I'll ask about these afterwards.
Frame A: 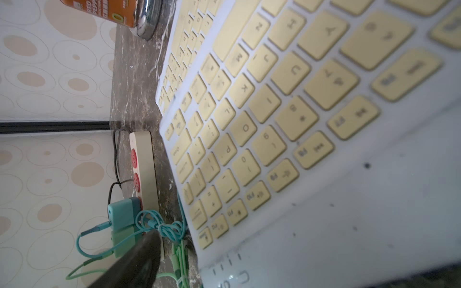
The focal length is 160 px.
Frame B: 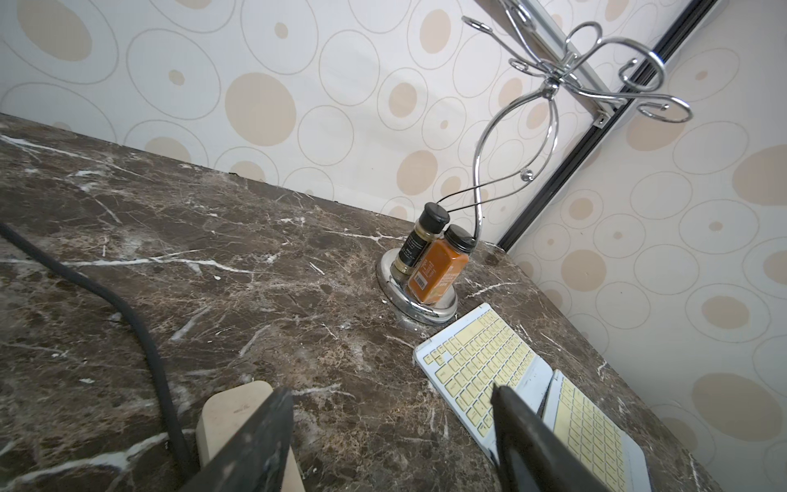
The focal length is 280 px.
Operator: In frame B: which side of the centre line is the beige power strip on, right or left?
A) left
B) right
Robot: A) left
